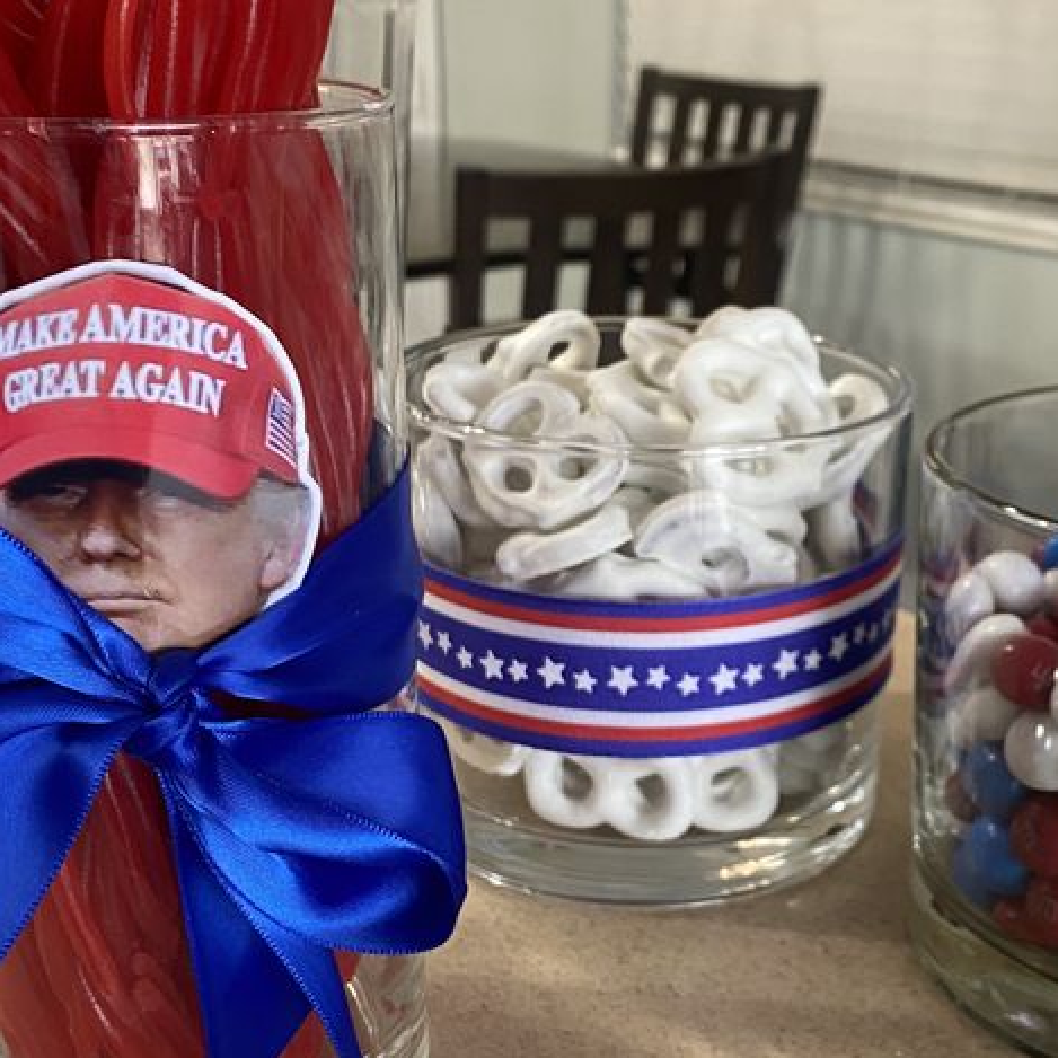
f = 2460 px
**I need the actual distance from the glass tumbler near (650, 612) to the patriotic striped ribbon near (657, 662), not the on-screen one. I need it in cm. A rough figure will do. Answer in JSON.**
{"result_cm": 1}

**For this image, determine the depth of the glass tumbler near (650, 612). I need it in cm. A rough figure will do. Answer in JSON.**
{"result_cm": 51}

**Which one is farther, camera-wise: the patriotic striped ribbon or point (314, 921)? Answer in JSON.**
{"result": "patriotic striped ribbon"}

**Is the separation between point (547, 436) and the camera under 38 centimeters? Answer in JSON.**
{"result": false}

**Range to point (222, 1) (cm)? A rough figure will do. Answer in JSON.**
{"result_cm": 39}

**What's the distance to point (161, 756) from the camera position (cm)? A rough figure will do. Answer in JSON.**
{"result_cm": 41}

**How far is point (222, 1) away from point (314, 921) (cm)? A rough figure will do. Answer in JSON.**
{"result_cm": 15}

